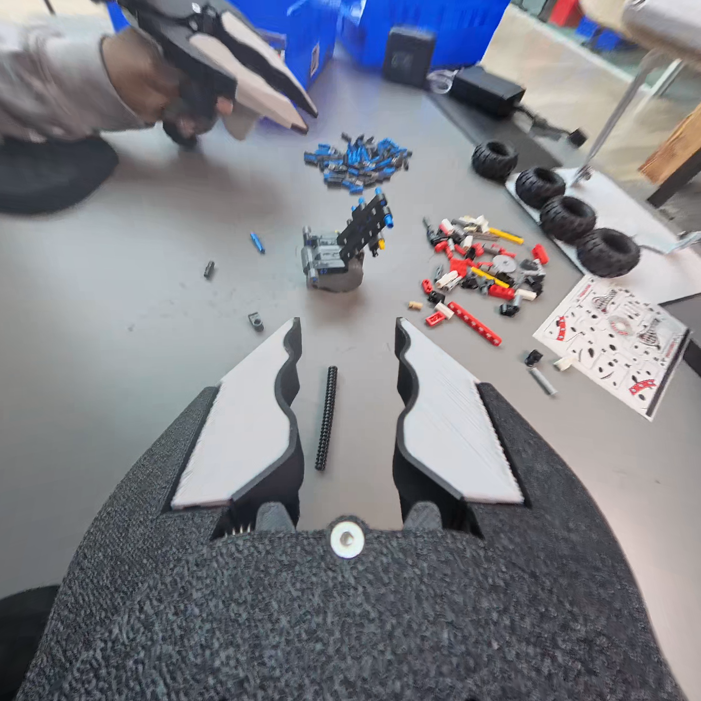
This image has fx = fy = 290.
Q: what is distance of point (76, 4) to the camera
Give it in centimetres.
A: about 200.9 cm
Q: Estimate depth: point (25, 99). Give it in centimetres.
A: about 25.5 cm
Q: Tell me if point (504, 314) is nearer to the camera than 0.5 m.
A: yes
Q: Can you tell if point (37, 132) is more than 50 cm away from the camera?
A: no
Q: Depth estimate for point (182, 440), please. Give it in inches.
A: about 2.9 in
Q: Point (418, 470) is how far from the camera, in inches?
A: about 2.7 in
